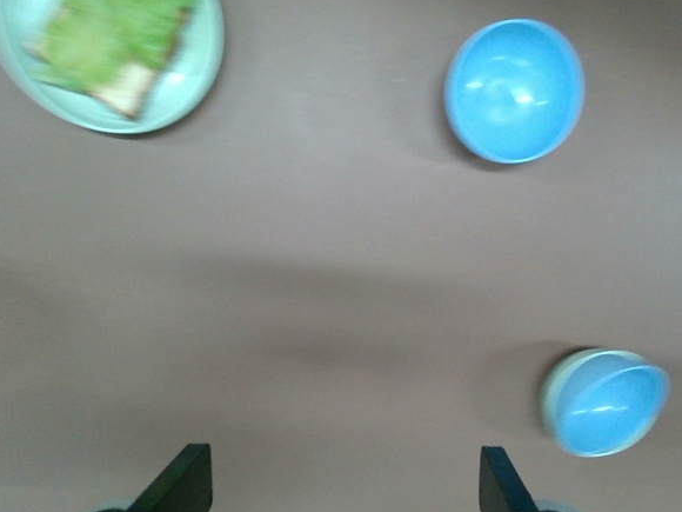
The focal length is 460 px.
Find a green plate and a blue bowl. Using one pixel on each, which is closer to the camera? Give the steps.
Green plate: pixel (198, 79), depth ≈ 44.8 cm
Blue bowl: pixel (612, 406), depth ≈ 57.2 cm
Compare the depths: 44.8 < 57.2
Closer to the camera: green plate
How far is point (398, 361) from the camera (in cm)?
54.9
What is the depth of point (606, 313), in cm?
56.6
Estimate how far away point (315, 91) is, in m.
0.475
